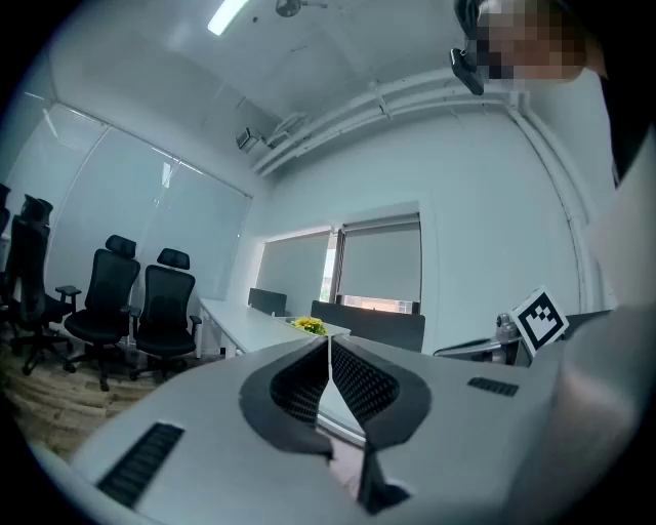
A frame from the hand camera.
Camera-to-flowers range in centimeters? 73.4 centimeters
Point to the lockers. not in frame
